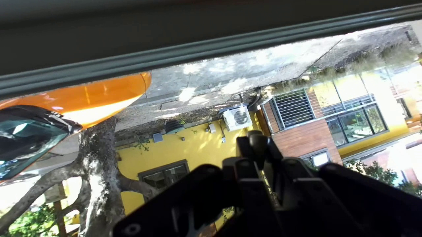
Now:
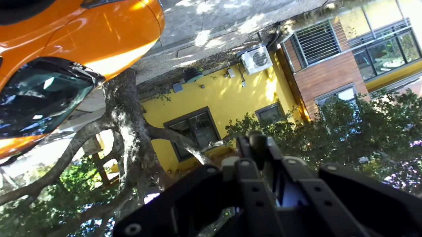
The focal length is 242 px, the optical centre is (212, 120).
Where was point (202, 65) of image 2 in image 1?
[184, 118]
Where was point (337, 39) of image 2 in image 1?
[311, 107]
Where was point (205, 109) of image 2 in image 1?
[183, 162]
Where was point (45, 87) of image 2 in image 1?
[14, 132]
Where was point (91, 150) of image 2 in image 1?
[53, 197]
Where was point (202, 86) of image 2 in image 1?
[183, 139]
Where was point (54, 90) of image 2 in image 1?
[25, 136]
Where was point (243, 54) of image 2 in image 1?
[225, 112]
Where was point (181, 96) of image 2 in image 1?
[160, 146]
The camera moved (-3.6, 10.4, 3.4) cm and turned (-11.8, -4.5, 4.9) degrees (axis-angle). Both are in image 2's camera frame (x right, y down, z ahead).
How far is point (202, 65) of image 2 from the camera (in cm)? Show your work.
In image 1: (184, 118)
Lens distortion: small
Without the rotation = (184, 118) rotated by (11.8, 4.5, -4.9) degrees = (201, 69)
Shift in y = 69 - 65 = 4 px, too small to triangulate
Depth ≈ 635.9 cm
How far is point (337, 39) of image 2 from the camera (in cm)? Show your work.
In image 1: (311, 107)
Lens distortion: small
Without the rotation = (311, 107) rotated by (11.8, 4.5, -4.9) degrees = (334, 44)
Shift in y = 44 - 39 = 5 px, too small to triangulate
Depth ≈ 594.2 cm
